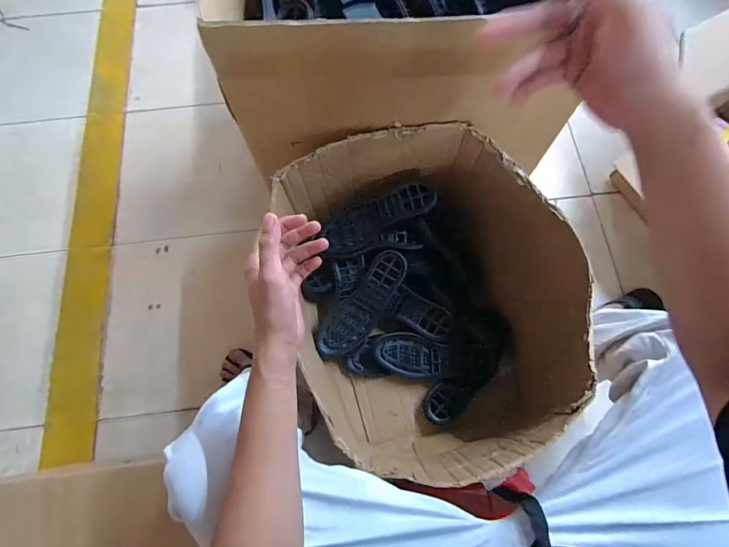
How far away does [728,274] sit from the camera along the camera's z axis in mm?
273

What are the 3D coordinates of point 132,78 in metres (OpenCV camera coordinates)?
(-0.653, -0.548, 1.089)

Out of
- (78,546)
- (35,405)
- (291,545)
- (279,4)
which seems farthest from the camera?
(35,405)

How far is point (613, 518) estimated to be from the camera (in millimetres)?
410

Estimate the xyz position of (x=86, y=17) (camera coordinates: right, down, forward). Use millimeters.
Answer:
(-931, -857, 1299)

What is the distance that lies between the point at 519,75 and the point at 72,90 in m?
1.590

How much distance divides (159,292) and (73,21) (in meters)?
1.055

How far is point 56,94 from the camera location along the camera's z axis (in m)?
1.278

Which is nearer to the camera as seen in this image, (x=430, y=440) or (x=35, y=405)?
(x=430, y=440)

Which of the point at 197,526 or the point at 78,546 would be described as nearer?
the point at 197,526

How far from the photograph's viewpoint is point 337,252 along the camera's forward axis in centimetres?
78.9

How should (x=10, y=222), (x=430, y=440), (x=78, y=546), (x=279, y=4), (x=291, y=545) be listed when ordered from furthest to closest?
(x=10, y=222)
(x=430, y=440)
(x=279, y=4)
(x=78, y=546)
(x=291, y=545)

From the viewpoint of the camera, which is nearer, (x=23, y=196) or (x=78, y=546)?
(x=78, y=546)

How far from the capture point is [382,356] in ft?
2.680

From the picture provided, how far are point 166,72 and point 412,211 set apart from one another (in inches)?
36.37

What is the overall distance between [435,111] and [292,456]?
57.5 cm

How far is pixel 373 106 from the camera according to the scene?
67.8cm

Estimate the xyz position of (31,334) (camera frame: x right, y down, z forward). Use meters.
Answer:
(-0.807, 0.149, 0.939)

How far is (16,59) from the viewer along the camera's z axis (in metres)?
1.160

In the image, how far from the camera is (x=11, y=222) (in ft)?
3.249

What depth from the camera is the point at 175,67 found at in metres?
1.180

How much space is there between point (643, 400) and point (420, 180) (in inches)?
19.34

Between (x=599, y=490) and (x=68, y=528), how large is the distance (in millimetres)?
717
